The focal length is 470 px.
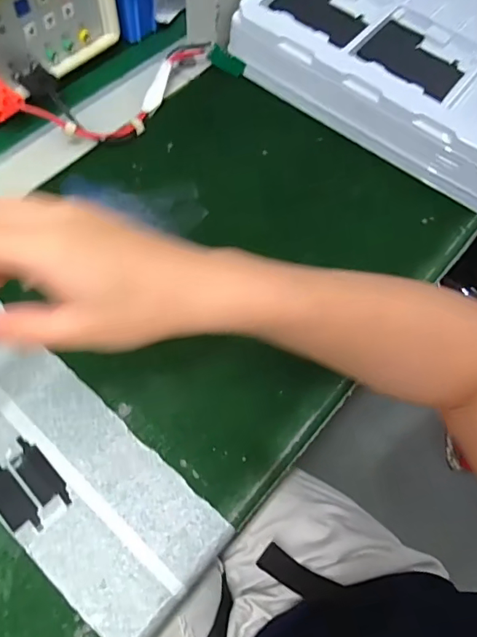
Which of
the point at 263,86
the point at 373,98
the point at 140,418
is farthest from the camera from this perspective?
the point at 263,86

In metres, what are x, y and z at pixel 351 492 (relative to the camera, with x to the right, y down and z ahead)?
(0.216, 0.331, 0.892)

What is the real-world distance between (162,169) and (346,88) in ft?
0.573

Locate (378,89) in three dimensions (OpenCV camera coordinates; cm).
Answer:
(11.8, -19.2, 39.2)

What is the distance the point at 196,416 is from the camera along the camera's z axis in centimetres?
32.1

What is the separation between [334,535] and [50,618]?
281mm

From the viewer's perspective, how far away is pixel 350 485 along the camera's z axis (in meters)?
0.895

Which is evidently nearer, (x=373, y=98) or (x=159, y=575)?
(x=159, y=575)

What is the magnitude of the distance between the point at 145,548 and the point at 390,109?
0.382m

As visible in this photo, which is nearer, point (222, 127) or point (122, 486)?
point (122, 486)

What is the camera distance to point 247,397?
0.328 m

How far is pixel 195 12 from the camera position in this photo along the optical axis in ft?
1.433

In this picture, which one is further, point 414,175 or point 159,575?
point 414,175

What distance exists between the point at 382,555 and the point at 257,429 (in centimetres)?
23.6

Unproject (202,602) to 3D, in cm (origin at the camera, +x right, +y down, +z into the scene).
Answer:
(-3.2, 24.8, 40.8)

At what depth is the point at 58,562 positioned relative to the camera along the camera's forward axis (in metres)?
0.277

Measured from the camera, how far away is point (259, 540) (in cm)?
45.9

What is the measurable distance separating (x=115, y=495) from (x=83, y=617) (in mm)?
67

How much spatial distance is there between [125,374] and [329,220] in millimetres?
208

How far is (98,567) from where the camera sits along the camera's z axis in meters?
0.278

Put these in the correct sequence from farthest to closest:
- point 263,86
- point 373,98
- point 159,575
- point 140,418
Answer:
point 263,86
point 373,98
point 140,418
point 159,575

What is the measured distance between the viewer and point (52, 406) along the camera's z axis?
0.318 metres

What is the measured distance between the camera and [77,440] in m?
0.309
